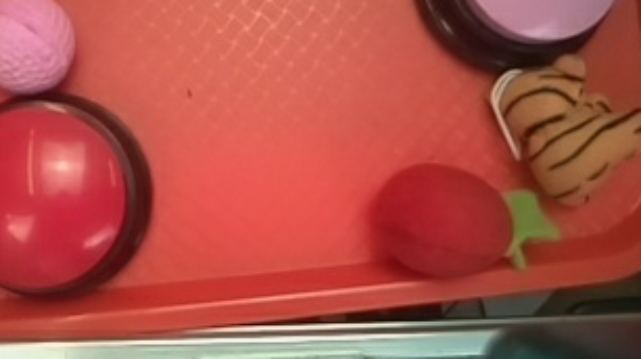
If a marble started at the striped tiger toy and rolled straight toward the left edge of the photo, would it cross the photo's centre line? yes
If someone looked at this image through the back of the sheet, on which side of the striped tiger toy would they see the red-topped button seen at (40, 193), right or left? right
Of two statements, 'the small light-pink dimpled ball seen at (24, 42) is left of the centre' and 'the small light-pink dimpled ball seen at (24, 42) is right of the centre', which is true, the second or the first? the first
Viewing this photo on a small screen that starts at the top and scrolls down, which of the red-topped button seen at (40, 193) or the striped tiger toy comes into view first? the striped tiger toy
Hauling the small light-pink dimpled ball seen at (24, 42) over to the fuzzy red ball seen at (441, 220), which side of the small light-pink dimpled ball seen at (24, 42) is the leading side, left or right? right
To centre the red-topped button seen at (40, 193) in the photo, should the camera be panned left or right? left
